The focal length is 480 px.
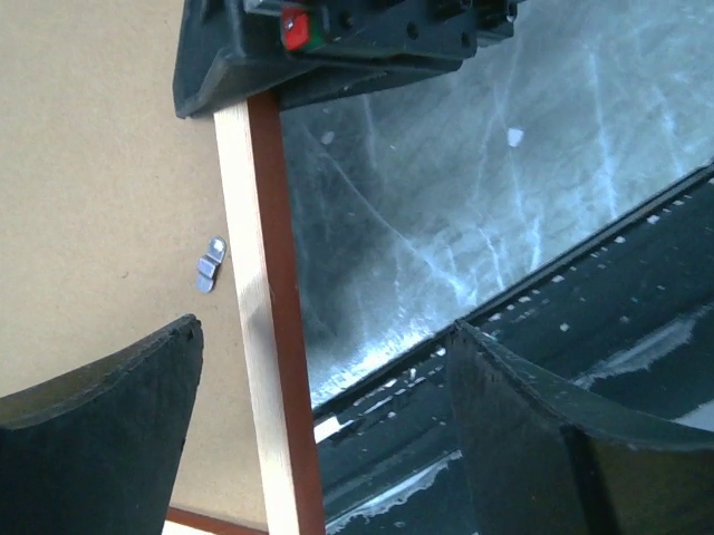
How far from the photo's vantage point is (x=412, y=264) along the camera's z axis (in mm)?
291

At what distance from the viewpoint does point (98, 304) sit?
0.218 meters

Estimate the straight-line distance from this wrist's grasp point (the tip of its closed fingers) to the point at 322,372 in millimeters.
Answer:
165

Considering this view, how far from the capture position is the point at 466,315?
0.294m

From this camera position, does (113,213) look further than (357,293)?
No

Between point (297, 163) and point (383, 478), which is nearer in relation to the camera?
point (297, 163)

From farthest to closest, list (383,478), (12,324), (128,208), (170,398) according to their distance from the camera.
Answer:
(383,478) > (12,324) > (128,208) > (170,398)

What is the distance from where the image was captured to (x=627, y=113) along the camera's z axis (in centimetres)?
26.9

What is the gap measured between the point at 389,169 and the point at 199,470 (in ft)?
0.611

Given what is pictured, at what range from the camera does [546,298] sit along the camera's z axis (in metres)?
0.288

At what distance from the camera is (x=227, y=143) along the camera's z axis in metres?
0.158

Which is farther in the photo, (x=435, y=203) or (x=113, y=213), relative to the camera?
(x=435, y=203)

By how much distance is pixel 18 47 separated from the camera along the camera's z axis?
20.9 cm

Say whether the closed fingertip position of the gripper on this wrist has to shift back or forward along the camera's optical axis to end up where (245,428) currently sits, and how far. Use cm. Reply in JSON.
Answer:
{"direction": "forward", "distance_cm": 4.3}

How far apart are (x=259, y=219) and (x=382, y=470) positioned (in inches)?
8.72

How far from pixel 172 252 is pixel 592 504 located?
172 millimetres

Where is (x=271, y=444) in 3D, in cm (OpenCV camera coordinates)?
(-3.0, 6.1, 16.5)

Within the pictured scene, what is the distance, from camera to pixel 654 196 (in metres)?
0.275

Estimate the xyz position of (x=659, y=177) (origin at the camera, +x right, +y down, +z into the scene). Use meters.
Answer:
(0.170, -0.051, 0.274)

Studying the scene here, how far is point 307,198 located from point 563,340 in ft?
0.577

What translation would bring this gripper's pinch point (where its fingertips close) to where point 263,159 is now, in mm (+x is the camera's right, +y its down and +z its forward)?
(-21, -54, 10)

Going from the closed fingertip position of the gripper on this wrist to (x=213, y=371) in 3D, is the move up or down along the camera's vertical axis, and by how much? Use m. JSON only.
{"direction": "down", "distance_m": 0.024}

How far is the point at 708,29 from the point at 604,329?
17.1 centimetres

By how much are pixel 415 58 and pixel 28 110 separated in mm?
187

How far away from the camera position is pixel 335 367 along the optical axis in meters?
0.305

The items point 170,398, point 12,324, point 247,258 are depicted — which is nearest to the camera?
point 170,398

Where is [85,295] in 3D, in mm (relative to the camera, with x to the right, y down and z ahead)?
(-127, 13, 221)
